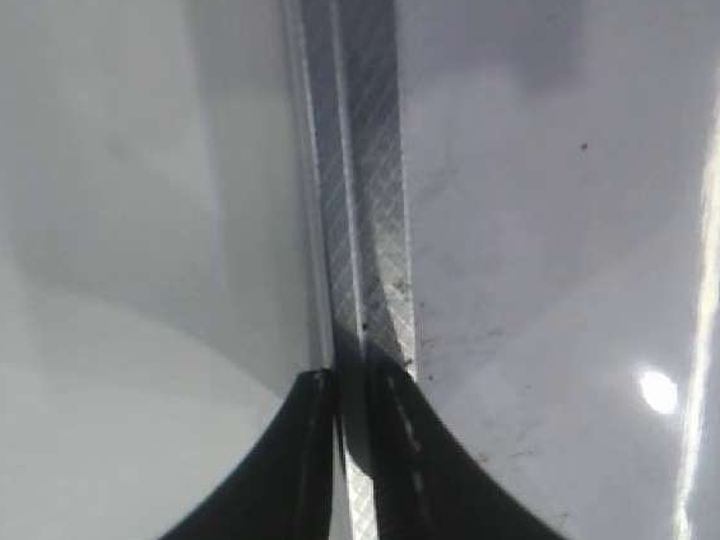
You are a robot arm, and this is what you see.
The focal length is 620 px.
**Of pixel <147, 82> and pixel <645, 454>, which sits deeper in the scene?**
Pixel <645, 454>.

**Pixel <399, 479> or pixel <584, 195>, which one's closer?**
Pixel <399, 479>.

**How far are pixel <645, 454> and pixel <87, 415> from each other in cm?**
Approximately 11.7 centimetres.

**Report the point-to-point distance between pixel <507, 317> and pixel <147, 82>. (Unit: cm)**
Approximately 7.8 centimetres.

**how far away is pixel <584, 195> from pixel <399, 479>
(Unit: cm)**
Approximately 6.5 centimetres.

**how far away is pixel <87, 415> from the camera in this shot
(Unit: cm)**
Approximately 11.7 centimetres.

